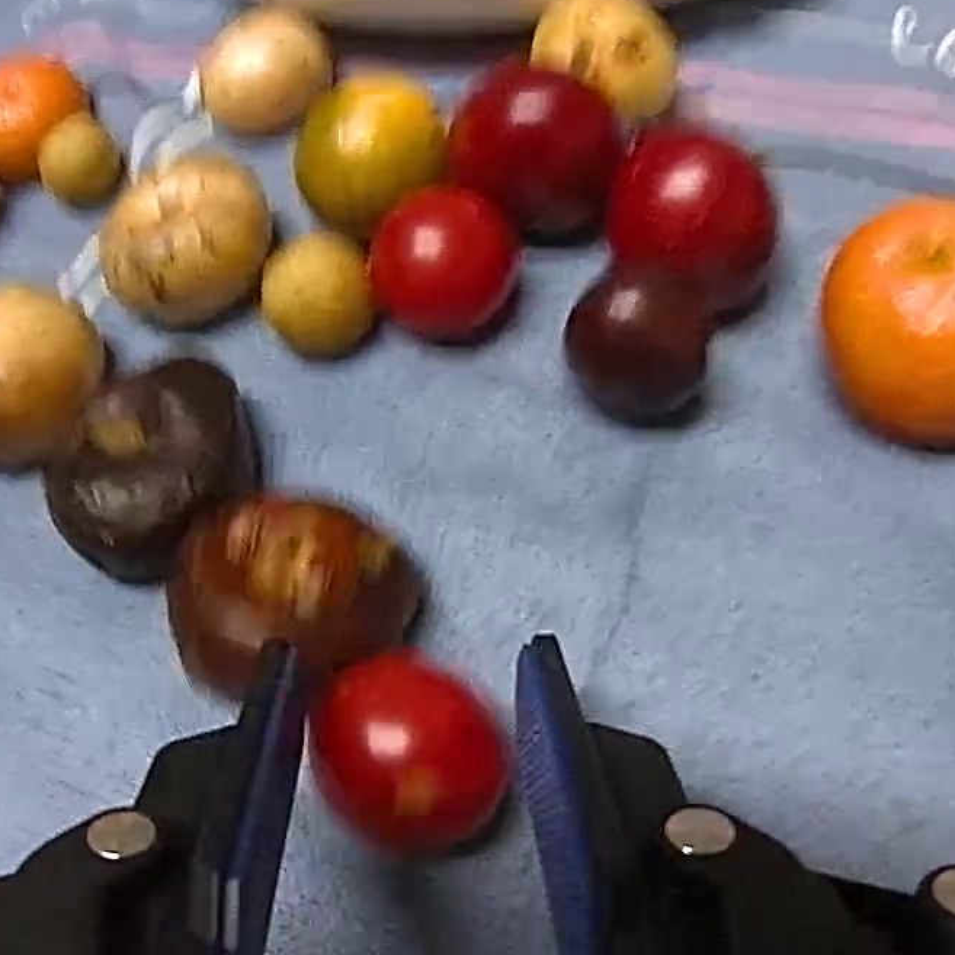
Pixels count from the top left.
Question: Would the dark cherry at [640, 333] be in the half of this photo touching the neighbouring image if the neighbour went on the right?
Answer: yes

Question: Suppose something hits the dark cherry at [640, 333] on the side next to the red round fruit at [406, 746]. Does the dark cherry at [640, 333] move right or left in the image?
Answer: right

